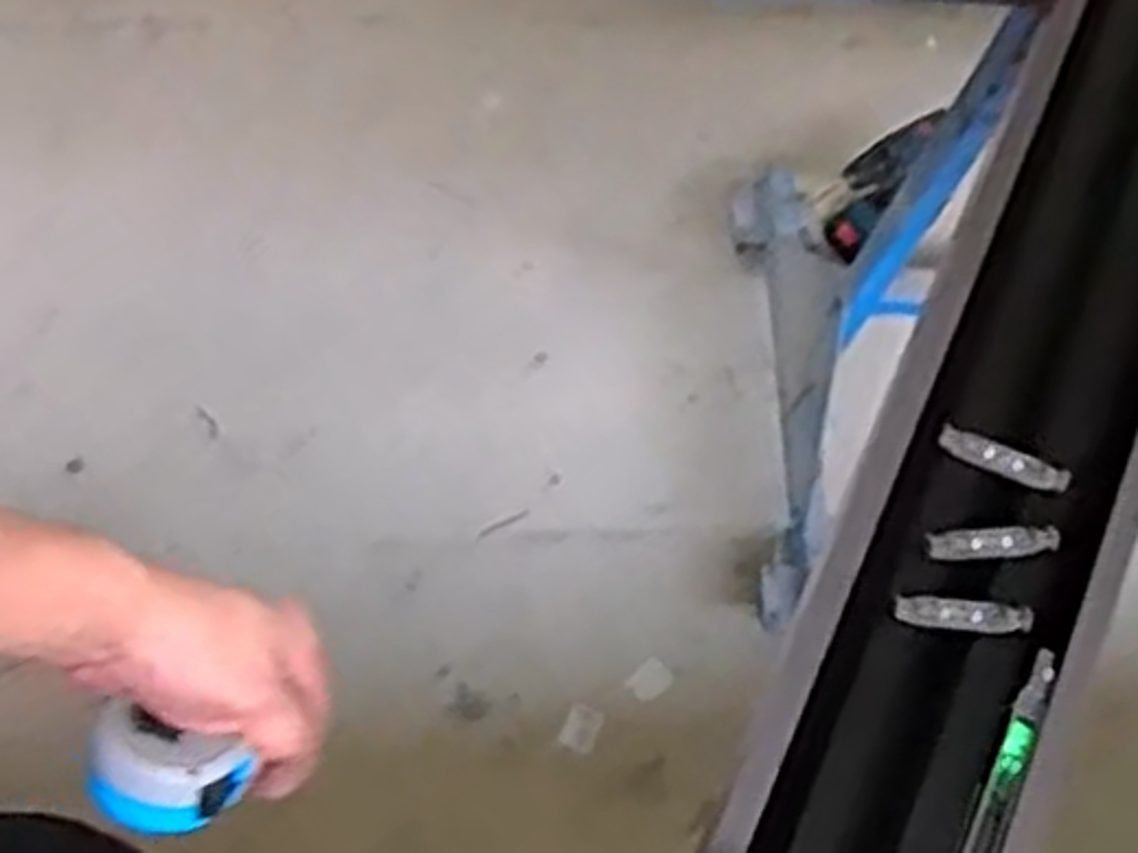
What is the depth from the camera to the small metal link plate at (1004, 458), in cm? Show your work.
Opposite edges: (938, 436), (1068, 487)
Actual size across the view ≈ 7.2 cm
Size in the image = √((1068 - 938)² + (487 - 436)²) = 140 px
Focal length ≈ 1420 px
Distance = focal length · actual size / size in the image = 1420 · 7.2 / 140 = 73.0 cm
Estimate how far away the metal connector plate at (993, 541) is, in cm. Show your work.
Opposite edges: (925, 549), (1060, 540)
Actual size across the view ≈ 6.8 cm
Size in the image = √((1060 - 925)² + (549 - 540)²) = 135 px
Distance = focal length · actual size / size in the image = 1420 · 6.8 / 135 = 71.5 cm
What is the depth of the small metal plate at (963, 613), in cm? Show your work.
Opposite edges: (893, 608), (1033, 622)
Actual size across the view ≈ 6.9 cm
Size in the image = √((1033 - 893)² + (622 - 608)²) = 141 px
Distance = focal length · actual size / size in the image = 1420 · 6.9 / 141 = 69.5 cm
